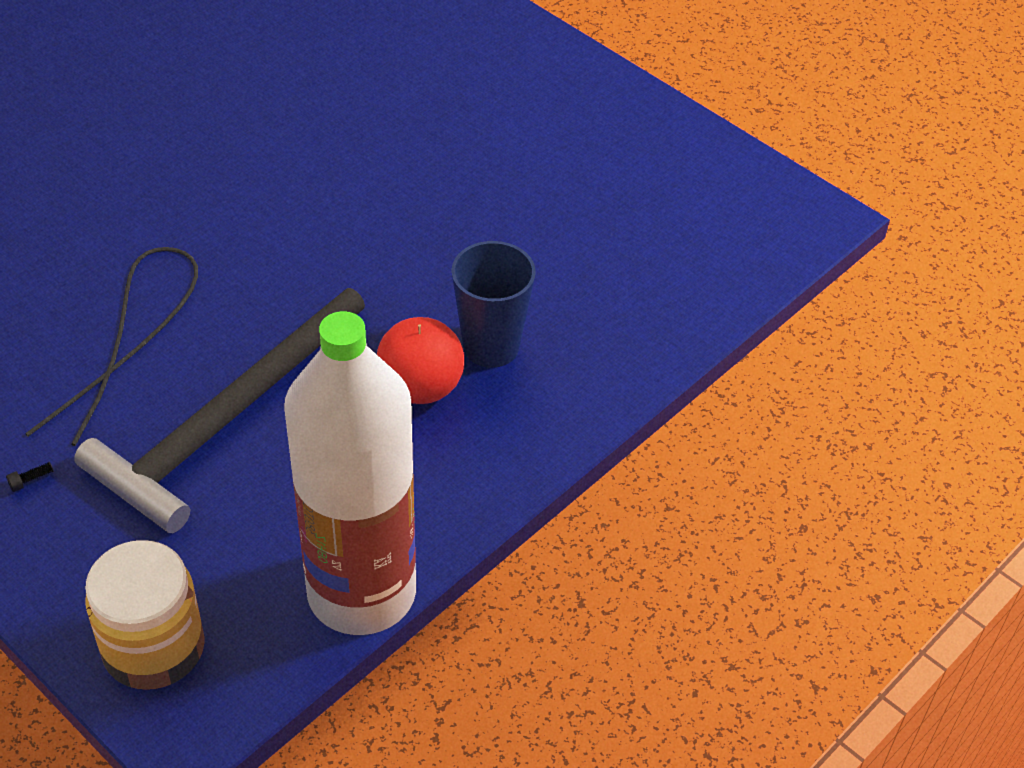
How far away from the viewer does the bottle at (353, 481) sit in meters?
Around 1.12 metres.

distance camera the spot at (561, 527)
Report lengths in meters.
Around 2.14 metres.

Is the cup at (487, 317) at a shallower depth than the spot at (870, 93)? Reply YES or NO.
YES.

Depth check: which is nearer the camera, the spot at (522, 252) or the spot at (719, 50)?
The spot at (522, 252).

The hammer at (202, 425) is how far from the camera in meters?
Around 1.38 metres.

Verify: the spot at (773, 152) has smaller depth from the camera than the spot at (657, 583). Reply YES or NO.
YES.

